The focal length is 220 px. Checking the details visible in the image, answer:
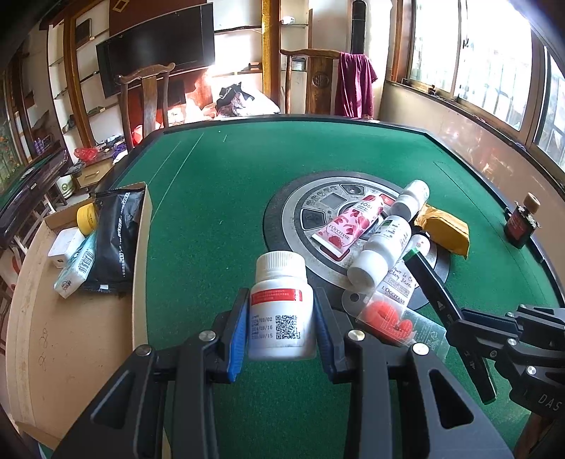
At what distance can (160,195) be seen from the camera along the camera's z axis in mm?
275

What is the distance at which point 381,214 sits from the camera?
24.2 centimetres

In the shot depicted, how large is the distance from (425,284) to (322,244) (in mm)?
109

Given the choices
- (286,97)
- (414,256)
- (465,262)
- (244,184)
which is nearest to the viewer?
(414,256)

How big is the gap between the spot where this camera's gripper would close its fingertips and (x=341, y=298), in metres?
0.07

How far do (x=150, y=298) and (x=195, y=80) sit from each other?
2.15 meters

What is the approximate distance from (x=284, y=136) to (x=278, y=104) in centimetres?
166.8

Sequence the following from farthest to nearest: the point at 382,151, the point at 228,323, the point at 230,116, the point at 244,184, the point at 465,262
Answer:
the point at 230,116, the point at 382,151, the point at 244,184, the point at 465,262, the point at 228,323

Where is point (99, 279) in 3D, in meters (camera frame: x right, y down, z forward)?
(-0.169, 0.038, 0.146)

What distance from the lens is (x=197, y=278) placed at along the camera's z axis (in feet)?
0.60

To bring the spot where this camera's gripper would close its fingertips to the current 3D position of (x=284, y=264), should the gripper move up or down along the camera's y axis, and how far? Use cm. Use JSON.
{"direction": "up", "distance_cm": 2.1}

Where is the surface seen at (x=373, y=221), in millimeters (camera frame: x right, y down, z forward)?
(100, -18, 222)

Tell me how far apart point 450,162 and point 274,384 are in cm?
58.3

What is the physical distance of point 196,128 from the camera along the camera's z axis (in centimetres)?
48.6

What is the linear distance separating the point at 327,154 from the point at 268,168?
118 millimetres

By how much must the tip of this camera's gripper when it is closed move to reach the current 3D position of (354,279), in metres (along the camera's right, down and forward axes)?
(0.060, -0.001, 0.038)

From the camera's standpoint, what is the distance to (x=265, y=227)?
0.748 feet

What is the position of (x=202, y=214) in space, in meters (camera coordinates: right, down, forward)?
(-0.093, -0.028, 0.244)

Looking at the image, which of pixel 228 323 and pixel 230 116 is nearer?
pixel 228 323

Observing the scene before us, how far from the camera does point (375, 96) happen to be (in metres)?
1.44

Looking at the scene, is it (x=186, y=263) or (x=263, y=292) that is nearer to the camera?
(x=263, y=292)

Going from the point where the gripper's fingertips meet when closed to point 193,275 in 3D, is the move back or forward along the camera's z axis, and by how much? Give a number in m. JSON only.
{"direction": "forward", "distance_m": 0.056}

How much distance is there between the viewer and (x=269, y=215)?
24.1 centimetres

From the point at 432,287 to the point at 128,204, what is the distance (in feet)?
0.95

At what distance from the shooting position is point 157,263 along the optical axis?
0.19 m

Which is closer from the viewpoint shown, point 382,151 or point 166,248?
point 166,248

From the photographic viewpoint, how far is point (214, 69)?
4.875ft
